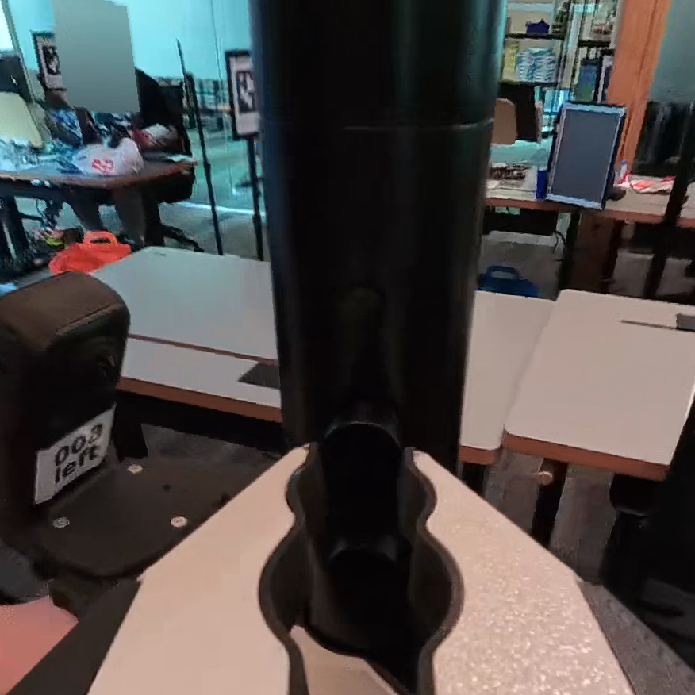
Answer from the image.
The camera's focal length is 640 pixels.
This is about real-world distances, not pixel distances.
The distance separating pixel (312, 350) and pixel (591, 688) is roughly 99 mm.
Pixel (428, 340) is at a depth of 147 mm.
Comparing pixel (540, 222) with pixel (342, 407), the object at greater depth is pixel (540, 222).
